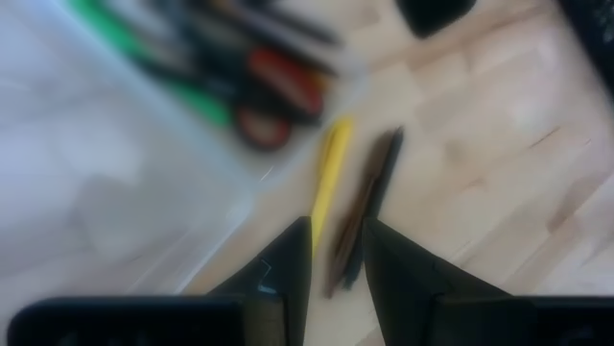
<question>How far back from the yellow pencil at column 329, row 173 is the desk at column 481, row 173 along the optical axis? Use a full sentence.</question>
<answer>From the viewpoint, the desk at column 481, row 173 is farther than the yellow pencil at column 329, row 173 by approximately 2.4 in.</answer>
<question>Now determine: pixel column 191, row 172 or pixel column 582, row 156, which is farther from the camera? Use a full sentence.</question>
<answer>Comparing how far pixel column 191, row 172 and pixel column 582, row 156 are from the camera, the farther is pixel column 582, row 156.</answer>
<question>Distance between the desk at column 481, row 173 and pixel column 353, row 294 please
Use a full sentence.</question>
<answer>Measured point to point, the desk at column 481, row 173 and pixel column 353, row 294 are 6.9 in apart.</answer>
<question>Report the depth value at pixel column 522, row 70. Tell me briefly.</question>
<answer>The depth at pixel column 522, row 70 is 13.8 in.</answer>
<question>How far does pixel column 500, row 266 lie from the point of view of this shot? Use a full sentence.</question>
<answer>Looking through the camera, pixel column 500, row 266 is about 11.2 in away.</answer>
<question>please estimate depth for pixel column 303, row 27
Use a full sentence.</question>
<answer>From the viewpoint of this photo, pixel column 303, row 27 is 10.4 in away.</answer>
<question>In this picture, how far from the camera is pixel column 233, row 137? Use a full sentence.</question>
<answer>Along the camera's viewing axis, pixel column 233, row 137 is 8.8 in out.</answer>
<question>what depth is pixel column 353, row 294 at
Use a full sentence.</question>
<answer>The estimated depth of pixel column 353, row 294 from the camera is 9.1 in.</answer>
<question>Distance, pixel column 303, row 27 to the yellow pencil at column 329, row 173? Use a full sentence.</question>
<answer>From pixel column 303, row 27 to the yellow pencil at column 329, row 173 it is 5.1 in.</answer>
